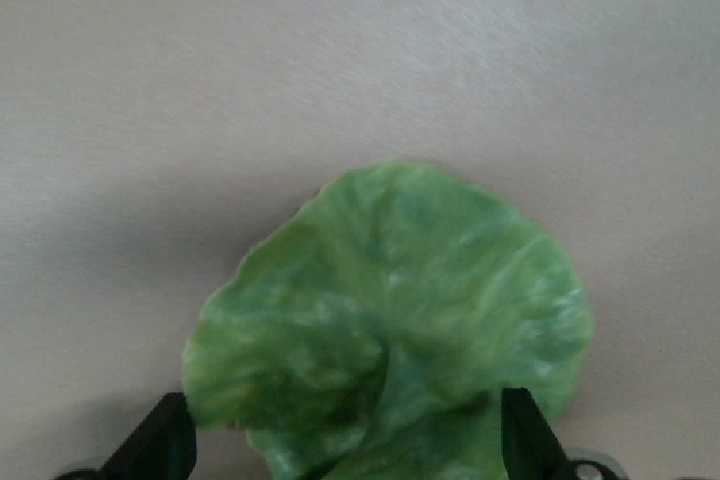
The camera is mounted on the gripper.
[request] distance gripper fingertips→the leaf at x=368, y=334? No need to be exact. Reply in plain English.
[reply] Straight-line range from the fingertips to the leaf at x=368, y=334: 0.03 m.
